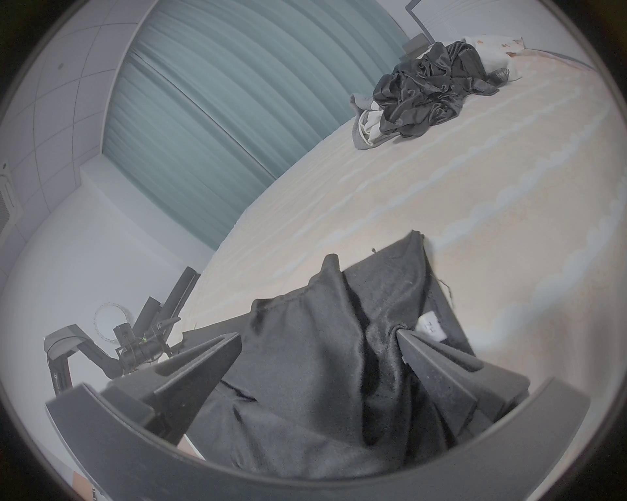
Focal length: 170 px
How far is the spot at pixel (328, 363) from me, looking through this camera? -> Along the camera's viewing axis, the spot at pixel (328, 363) is 100 millimeters out.
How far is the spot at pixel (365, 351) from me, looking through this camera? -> Along the camera's viewing axis, the spot at pixel (365, 351) is 92 millimeters out.
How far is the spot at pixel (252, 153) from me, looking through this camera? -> Along the camera's viewing axis, the spot at pixel (252, 153) is 1434 millimeters out.
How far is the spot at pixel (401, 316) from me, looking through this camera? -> Along the camera's viewing axis, the spot at pixel (401, 316) is 96 millimeters out.
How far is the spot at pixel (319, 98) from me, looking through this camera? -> Along the camera's viewing axis, the spot at pixel (319, 98) is 1078 millimeters out.
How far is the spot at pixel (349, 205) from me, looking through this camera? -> Along the camera's viewing axis, the spot at pixel (349, 205) is 241 millimeters out.
